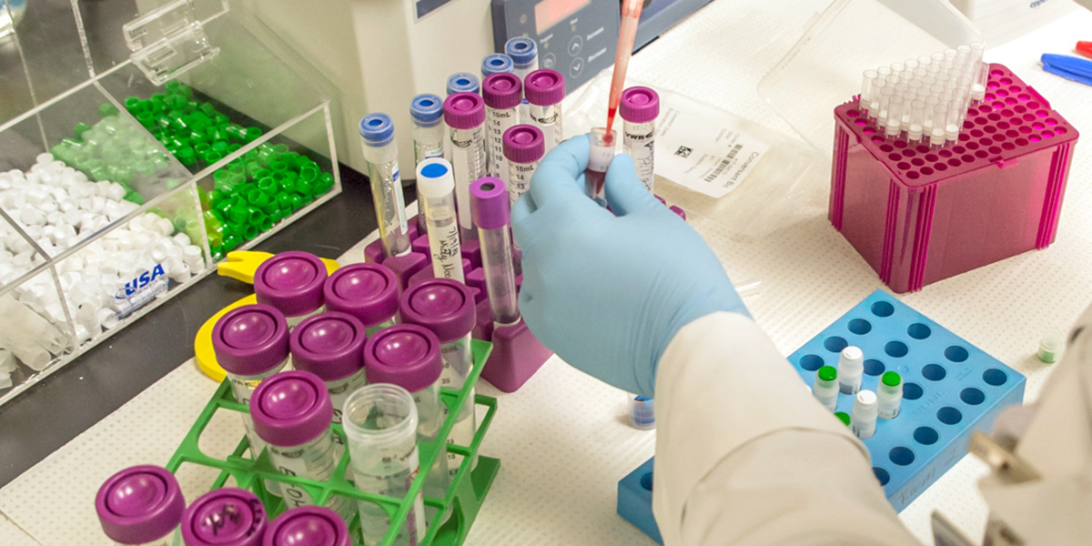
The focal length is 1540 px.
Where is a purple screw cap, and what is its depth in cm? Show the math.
Pixel: (290, 409)
Edges: (252, 417), (328, 399)
Apparent span = √((328 - 252)² + (417 - 399)²) = 78 px
True span ≈ 3.4 cm
Distance = focal length · true span / apparent span = 1540 · 3.4 / 78 = 67.1 cm
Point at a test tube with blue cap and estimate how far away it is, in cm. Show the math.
Pixel: (386, 184)
Edges: (373, 114), (398, 255)
Apparent span = √((398 - 373)² + (255 - 114)²) = 143 px
True span ≈ 7.5 cm
Distance = focal length · true span / apparent span = 1540 · 7.5 / 143 = 80.8 cm
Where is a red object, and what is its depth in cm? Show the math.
Pixel: (951, 187)
Edges: (834, 224), (1074, 146)
Apparent span = √((1074 - 834)² + (224 - 146)²) = 252 px
True span ≈ 13.8 cm
Distance = focal length · true span / apparent span = 1540 · 13.8 / 252 = 84.3 cm
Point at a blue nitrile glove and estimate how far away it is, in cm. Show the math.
Pixel: (611, 271)
Edges: (540, 164), (662, 351)
Apparent span = √((662 - 540)² + (351 - 164)²) = 223 px
True span ≈ 10.1 cm
Distance = focal length · true span / apparent span = 1540 · 10.1 / 223 = 69.7 cm
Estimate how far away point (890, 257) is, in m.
0.85
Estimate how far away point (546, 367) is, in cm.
82.5
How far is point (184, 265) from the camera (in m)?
0.88
